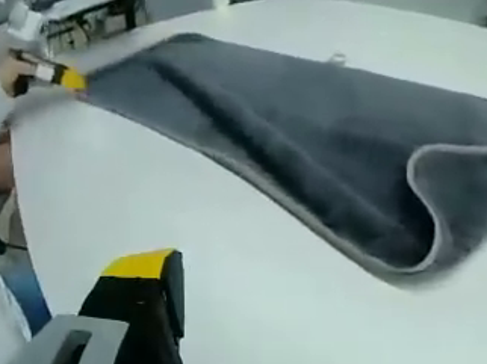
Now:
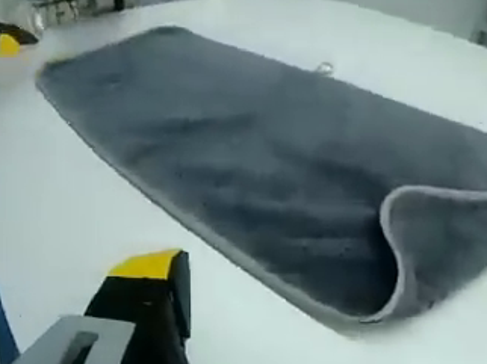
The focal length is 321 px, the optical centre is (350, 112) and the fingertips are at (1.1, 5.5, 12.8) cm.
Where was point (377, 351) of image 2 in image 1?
[423, 300]
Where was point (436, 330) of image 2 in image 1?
[474, 277]
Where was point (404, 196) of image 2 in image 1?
[425, 155]
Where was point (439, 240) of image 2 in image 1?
[464, 193]
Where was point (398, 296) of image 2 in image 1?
[437, 246]
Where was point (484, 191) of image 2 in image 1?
out of view
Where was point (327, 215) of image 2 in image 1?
[354, 180]
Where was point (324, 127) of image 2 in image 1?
[344, 106]
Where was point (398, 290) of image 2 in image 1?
[437, 240]
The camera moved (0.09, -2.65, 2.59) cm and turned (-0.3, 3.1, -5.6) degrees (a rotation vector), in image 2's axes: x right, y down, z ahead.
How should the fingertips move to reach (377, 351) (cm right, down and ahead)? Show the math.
In image 1: (423, 300)
Lens distortion: too large to triangulate
Depth: about 15.6 cm
Right of the camera: about 1.6 cm
Down from the camera: about 14.6 cm
From the fingertips = (right, down, depth) - fingertips = (1.6, 14.6, 15.6) - (1.1, 5.5, 12.8) = (0.5, 9.1, 2.8) cm
Would the fingertips close on that exact spot? no
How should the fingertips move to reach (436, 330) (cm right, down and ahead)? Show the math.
In image 1: (474, 277)
Lens distortion: too large to triangulate
Depth: about 17.3 cm
Right of the camera: about 5.7 cm
Down from the camera: about 14.6 cm
From the fingertips = (right, down, depth) - fingertips = (5.7, 14.6, 17.3) - (1.1, 5.5, 12.8) = (4.6, 9.1, 4.5) cm
Would the fingertips close on that exact spot? no
